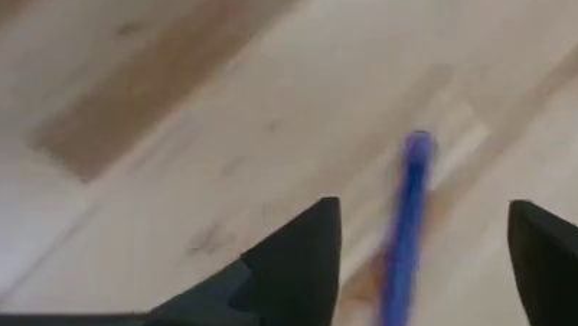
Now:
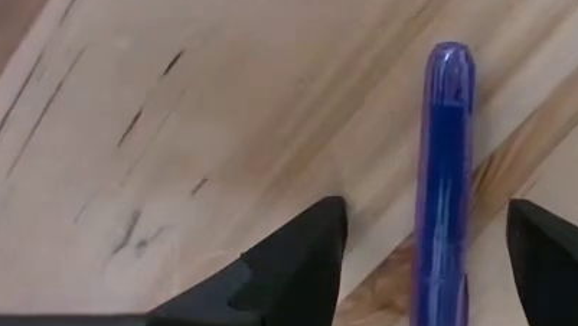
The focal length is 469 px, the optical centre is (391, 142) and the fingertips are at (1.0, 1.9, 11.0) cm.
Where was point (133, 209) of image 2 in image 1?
[215, 224]
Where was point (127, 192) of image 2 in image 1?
[214, 212]
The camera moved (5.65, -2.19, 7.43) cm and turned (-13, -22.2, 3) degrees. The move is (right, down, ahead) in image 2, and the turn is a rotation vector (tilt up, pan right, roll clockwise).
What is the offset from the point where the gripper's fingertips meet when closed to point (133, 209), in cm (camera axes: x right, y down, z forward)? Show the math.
Match in image 1: (215, 224)
Lens distortion: small
With the camera's turn undone = (215, 224) rotated by (13, 22.2, -3) degrees = (407, 118)
Parallax in x = 407 - 133 = 274 px
Pixels from centre = 407 - 391 = 16 px
Depth = (focal length · move right - pixels from centre · move ahead) / parallax = (469 · 5.65 - 16 · 7.43) / 274 = (2649.85 - 118.88) / 274 = 2530.97 / 274 = 9.2 cm
Right of the camera = (x - centre x) · depth / focal length = (133 - 391) · 9.2 / 469 = -5.1 cm
Down from the camera = (y - centre y) · depth / focal length = (209 - 142) · 9.2 / 469 = 1.3 cm
Offset = (right, down, depth) - fingertips = (-5.1, 1.3, 9.2) - (1.0, 1.9, 11.0) = (-6.1, -0.6, -1.8) cm
Would the fingertips close on that exact spot? no
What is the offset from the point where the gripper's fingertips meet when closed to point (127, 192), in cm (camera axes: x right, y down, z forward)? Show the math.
Match in image 1: (214, 212)
Lens distortion: small
With the camera's turn undone = (214, 212) rotated by (13, 22.2, -3) degrees = (406, 107)
Parallax in x = 406 - 127 = 279 px
Pixels from centre = 406 - 391 = 15 px
Depth = (focal length · move right - pixels from centre · move ahead) / parallax = (469 · 5.65 - 15 · 7.43) / 279 = (2649.85 - 111.45) / 279 = 2538.4 / 279 = 9.1 cm
Right of the camera = (x - centre x) · depth / focal length = (127 - 391) · 9.1 / 469 = -5.1 cm
Down from the camera = (y - centre y) · depth / focal length = (192 - 142) · 9.1 / 469 = 1.0 cm
Offset = (right, down, depth) - fingertips = (-5.1, 1.0, 9.1) - (1.0, 1.9, 11.0) = (-6.1, -0.9, -1.9) cm
Would the fingertips close on that exact spot? no
